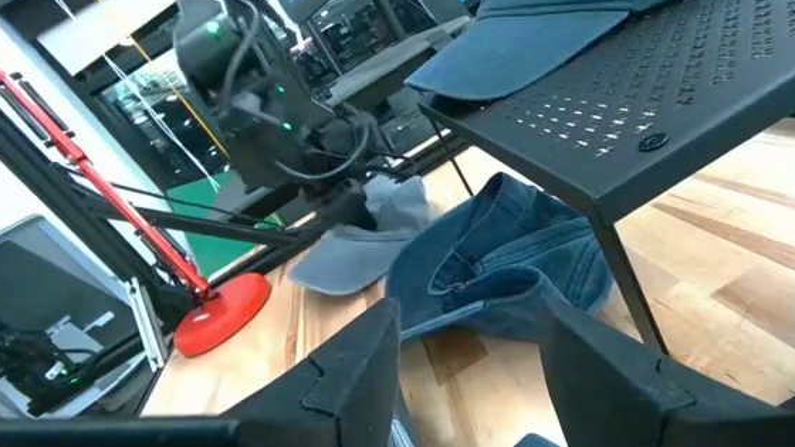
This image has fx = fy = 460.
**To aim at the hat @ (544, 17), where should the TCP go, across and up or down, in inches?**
right 2.5 in; up 3.3 in

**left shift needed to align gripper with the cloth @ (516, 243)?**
no

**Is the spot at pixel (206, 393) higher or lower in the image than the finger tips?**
lower

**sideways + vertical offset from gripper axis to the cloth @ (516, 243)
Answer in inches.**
right 2.4 in; down 3.5 in

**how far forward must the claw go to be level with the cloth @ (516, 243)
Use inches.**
about 10.6 in

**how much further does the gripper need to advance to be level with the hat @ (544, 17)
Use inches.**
about 9.2 in

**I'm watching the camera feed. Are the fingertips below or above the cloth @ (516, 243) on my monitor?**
below

